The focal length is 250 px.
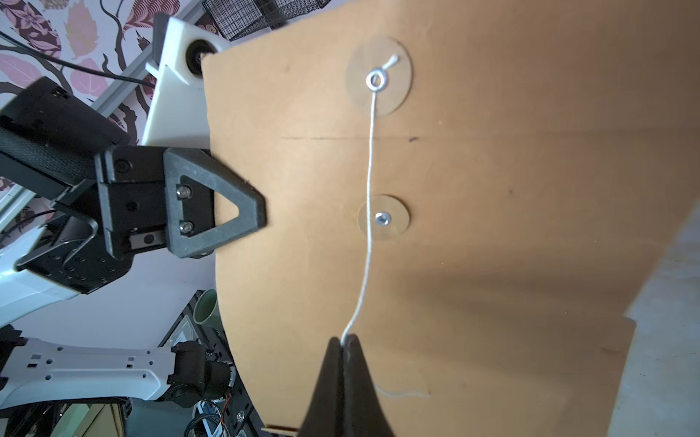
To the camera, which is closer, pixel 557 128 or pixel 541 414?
pixel 557 128

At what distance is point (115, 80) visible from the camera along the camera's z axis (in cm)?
53.2

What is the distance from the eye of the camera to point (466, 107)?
85mm

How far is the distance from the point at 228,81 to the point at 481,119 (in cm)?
11.7

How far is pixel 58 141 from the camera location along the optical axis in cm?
16.8

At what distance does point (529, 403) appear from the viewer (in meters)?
0.119

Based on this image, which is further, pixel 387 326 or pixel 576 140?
pixel 387 326

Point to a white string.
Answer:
[369, 227]

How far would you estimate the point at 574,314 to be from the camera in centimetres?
9.9

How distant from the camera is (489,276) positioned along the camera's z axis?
0.337ft

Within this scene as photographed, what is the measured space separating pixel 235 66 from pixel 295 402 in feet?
0.694

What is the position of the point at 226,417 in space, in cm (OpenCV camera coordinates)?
(-22.9, 38.8, 49.1)

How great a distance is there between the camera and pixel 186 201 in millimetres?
147

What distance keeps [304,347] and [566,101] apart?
0.171 metres

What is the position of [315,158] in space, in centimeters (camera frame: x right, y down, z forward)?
(-1.2, -2.2, 11.1)

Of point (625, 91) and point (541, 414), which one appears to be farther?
point (541, 414)

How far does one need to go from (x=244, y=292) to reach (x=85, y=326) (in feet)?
2.464

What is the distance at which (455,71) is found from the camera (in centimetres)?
8.2
